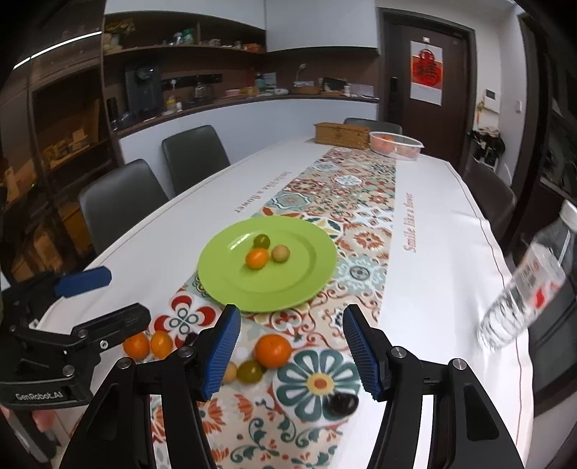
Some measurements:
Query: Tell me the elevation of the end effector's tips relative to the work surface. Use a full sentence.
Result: The tool tip's height over the work surface is 13.6 centimetres.
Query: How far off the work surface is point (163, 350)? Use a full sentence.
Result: Relative to the work surface, the height of point (163, 350) is 1.8 centimetres.
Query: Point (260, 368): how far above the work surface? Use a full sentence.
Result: Point (260, 368) is 2.0 centimetres above the work surface.
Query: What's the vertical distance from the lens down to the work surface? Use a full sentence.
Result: The camera is 24.6 centimetres above the work surface.
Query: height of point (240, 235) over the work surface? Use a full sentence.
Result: Point (240, 235) is 1.5 centimetres above the work surface.
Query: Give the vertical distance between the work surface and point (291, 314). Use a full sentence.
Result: Relative to the work surface, the height of point (291, 314) is 0.0 centimetres.
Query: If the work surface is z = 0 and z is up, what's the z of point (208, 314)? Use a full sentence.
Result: Measured up from the work surface, point (208, 314) is at 0.0 centimetres.
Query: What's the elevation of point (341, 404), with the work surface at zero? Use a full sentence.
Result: Point (341, 404) is 2.1 centimetres above the work surface.
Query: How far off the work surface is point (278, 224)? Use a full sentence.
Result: Measured up from the work surface, point (278, 224) is at 1.7 centimetres.
